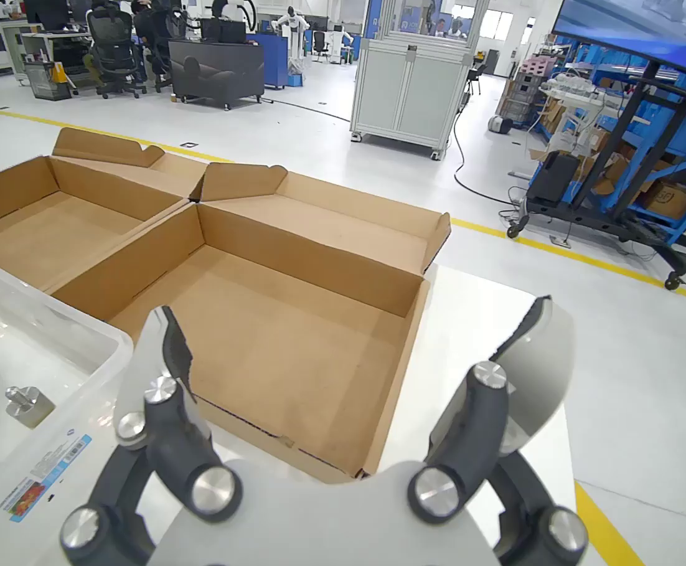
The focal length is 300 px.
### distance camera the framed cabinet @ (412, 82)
Approximately 8.7 ft

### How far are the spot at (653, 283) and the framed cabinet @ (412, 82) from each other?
Approximately 7.9 ft

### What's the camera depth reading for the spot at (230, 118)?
Approximately 10.6 ft

